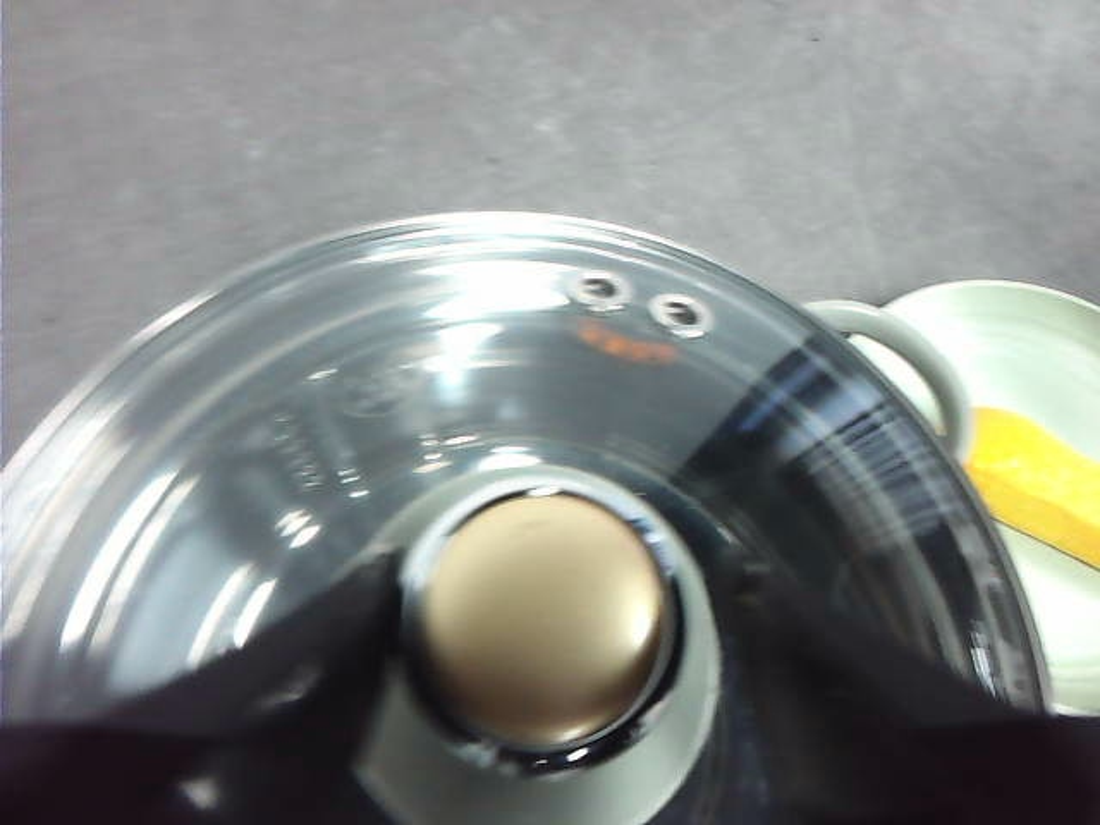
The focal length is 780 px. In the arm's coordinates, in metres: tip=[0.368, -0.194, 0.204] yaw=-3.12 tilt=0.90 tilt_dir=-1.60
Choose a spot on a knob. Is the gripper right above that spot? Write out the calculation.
Knob: at (542, 621)
Where the gripper would land: (562, 571)
Offset right in the image ≈ -0.003 m
Offset up in the image ≈ -0.010 m
Image right, in the arm's axes = (cos(yaw), sin(yaw)) = (cos(-3.12), sin(-3.12)) = (-1.000, -0.022)
Image up, in the arm's axes = (-sin(yaw), cos(yaw)) = (0.022, -1.000)
Move = offset right × image right + offset up × image up = -0.003 × (-1.000, -0.022) + (-0.010) × (0.022, -1.000) = (0.003, 0.010) m
Goal = tip + move = (0.368, -0.194) + (0.003, 0.010) = (0.371, -0.184) m
Distance to move = √(0.003² + 0.010²) = 0.010 m
Lined up (within 0.02 m)? 0.010 < 0.02, so yes
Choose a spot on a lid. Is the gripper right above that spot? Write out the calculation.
Lid: at (432, 344)
Where the gripper would land: (562, 571)
Offset right in the image ≈ -0.033 m
Offset up in the image ≈ 0.083 m
Image right, in the arm's axes = (cos(yaw), sin(yaw)) = (cos(-3.12), sin(-3.12)) = (-1.000, -0.022)
Image up, in the arm's axes = (-sin(yaw), cos(yaw)) = (0.022, -1.000)
Move = offset right × image right + offset up × image up = -0.033 × (-1.000, -0.022) + 0.083 × (0.022, -1.000) = (0.035, -0.082) m
Goal = tip + move = (0.368, -0.194) + (0.035, -0.082) = (0.403, -0.276) m
Distance to move = √(0.035² + (-0.082)²) = 0.089 m
Lined up (within 0.02 m)? 0.089 ≥ 0.02, so no
